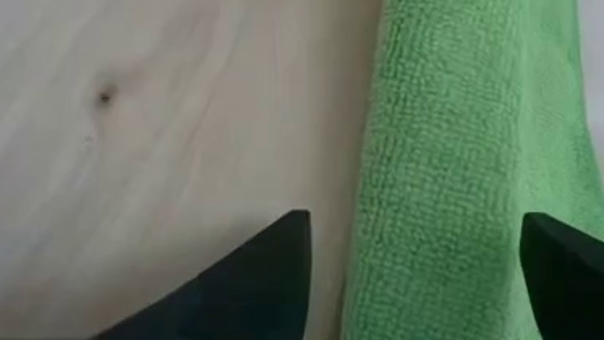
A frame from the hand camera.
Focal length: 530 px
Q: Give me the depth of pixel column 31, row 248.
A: 7.5 cm
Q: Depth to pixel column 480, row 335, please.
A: 9.8 cm
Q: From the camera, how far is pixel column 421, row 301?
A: 10.0 cm
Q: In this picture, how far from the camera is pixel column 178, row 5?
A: 9.3 cm
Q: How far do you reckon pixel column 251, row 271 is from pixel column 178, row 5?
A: 4.8 cm
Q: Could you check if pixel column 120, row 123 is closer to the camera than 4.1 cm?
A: No
